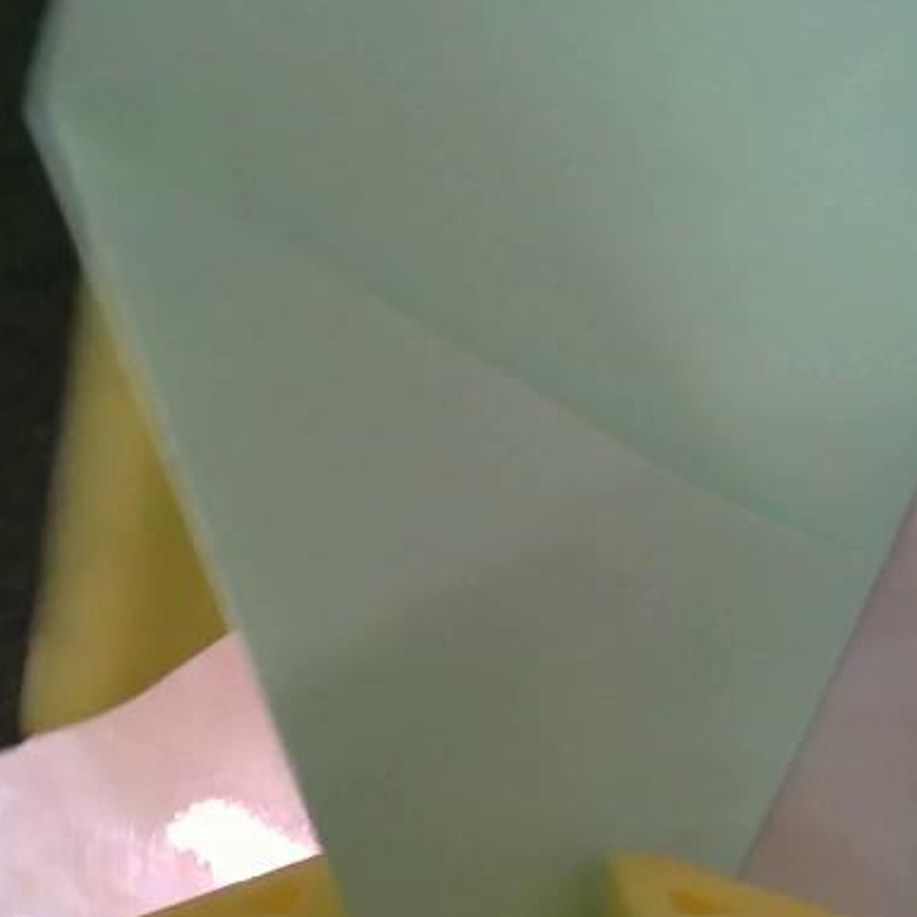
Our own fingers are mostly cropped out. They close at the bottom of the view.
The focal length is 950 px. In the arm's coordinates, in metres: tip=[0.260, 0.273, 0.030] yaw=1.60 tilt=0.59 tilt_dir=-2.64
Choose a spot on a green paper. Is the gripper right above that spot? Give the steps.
Green paper: pixel (690, 298)
Where the gripper would land: (488, 897)
Gap right in the picture ≈ 0.020 m
Gap up in the picture ≈ 0.062 m
Picture right, in the arm's axes = (cos(yaw), sin(yaw)) = (cos(1.60), sin(1.60)) = (-0.029, 1.000)
Picture up, in the arm's axes = (-sin(yaw), cos(yaw)) = (-1.000, -0.029)
Move = gap right × picture right + gap up × picture up = 0.020 × (-0.029, 1.000) + 0.062 × (-1.000, -0.029) = (-0.063, 0.018) m
Target = tip + move = (0.260, 0.273) + (-0.063, 0.018) = (0.197, 0.291) m
Distance to move = √((-0.063)² + 0.018²) = 0.066 m
Lined up (within 0.02 m)? 0.066 ≥ 0.02, so no
